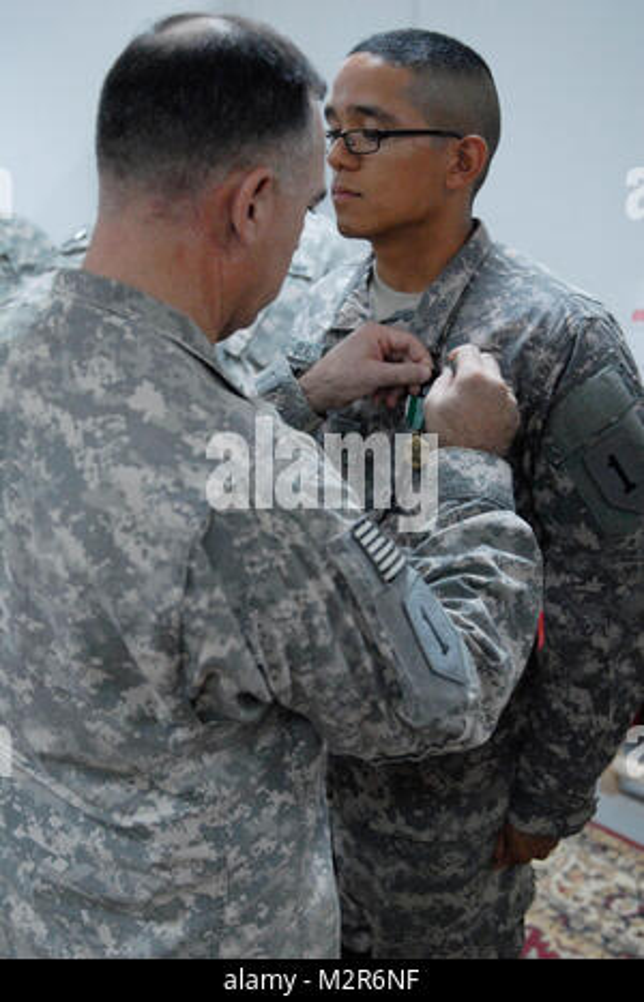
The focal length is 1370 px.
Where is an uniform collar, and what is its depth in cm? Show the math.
Position in the image: (140, 312)
Endpoints: (59, 271), (239, 393)
Size in the image = sqrt((239 - 59)**2 + (393 - 271)**2) = 217 px
Actual size ~ 17.2 cm
Depth = focal length * actual size / size in the image = 1370 * 17.2 / 217 = 108.6 cm
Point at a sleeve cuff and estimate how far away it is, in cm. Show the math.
Position in the image: (550, 818)
Endpoints: (509, 818), (593, 816)
Size in the image = sqrt((593 - 509)**2 + (818 - 816)**2) = 84 px
Actual size ~ 9.4 cm
Depth = focal length * actual size / size in the image = 1370 * 9.4 / 84 = 153.3 cm
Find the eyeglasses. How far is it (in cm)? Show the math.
Position in the image: (376, 138)
Endpoints: (327, 140), (460, 134)
Size in the image = sqrt((460 - 327)**2 + (140 - 134)**2) = 133 px
Actual size ~ 14.4 cm
Depth = focal length * actual size / size in the image = 1370 * 14.4 / 133 = 148.3 cm
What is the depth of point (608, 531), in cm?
144.2
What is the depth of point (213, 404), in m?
1.075
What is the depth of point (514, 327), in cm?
144.0
